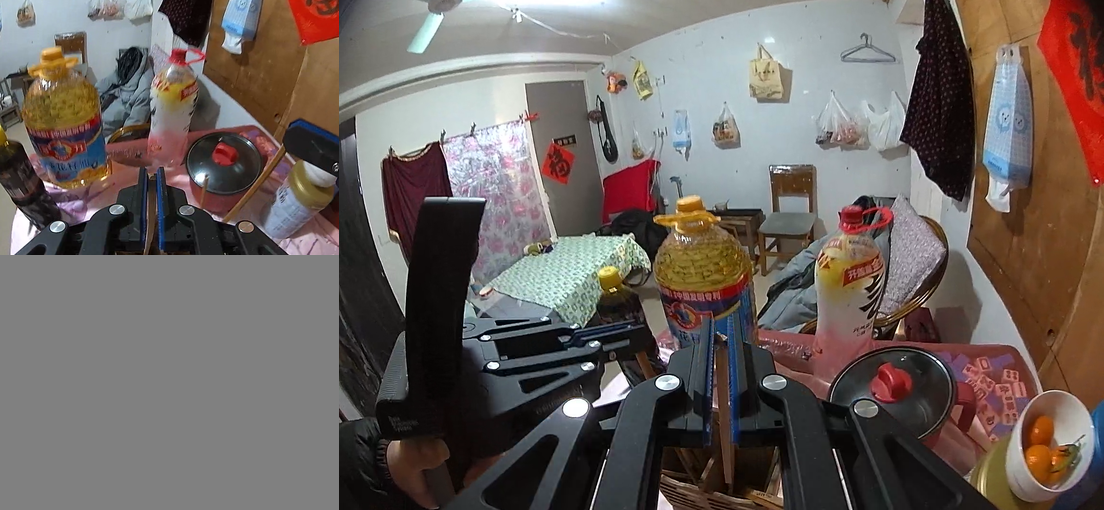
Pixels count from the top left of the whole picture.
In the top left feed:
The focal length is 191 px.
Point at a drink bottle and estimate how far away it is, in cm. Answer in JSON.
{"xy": [171, 105], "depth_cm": 38.3}
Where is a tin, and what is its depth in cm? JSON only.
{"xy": [297, 202], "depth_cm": 28.2}
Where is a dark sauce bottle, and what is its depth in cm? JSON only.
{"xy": [18, 174], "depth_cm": 24.6}
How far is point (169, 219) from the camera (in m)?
0.08
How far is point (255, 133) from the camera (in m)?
0.66
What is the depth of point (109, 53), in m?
2.22
